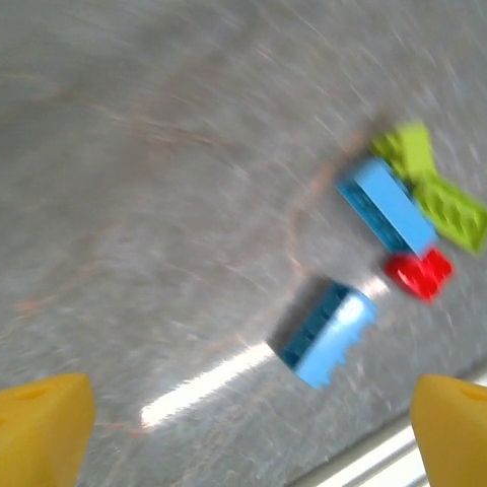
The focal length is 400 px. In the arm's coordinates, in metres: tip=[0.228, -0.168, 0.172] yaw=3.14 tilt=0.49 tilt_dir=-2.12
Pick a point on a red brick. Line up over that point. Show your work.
Red brick: at (419, 274)
Spot straight below the gripper: (186, 292)
Offset right in the picture ≈ 0.151 m
Offset up in the picture ≈ 0.006 m
Picture right, in the arm's axes = (cos(yaw), sin(yaw)) = (cos(3.14), sin(3.14)) = (-1.000, 0.002)
Picture up, in the arm's axes = (-sin(yaw), cos(yaw)) = (-0.002, -1.000)
Move = offset right × picture right + offset up × picture up = 0.151 × (-1.000, 0.002) + 0.006 × (-0.002, -1.000) = (-0.151, -0.006) m
Target = tip + move = (0.228, -0.168) + (-0.151, -0.006) = (0.077, -0.174) m
Distance to move = √((-0.151)² + (-0.006)²) = 0.151 m
Lined up already (within 0.02 m)? 0.151 ≥ 0.02, so no
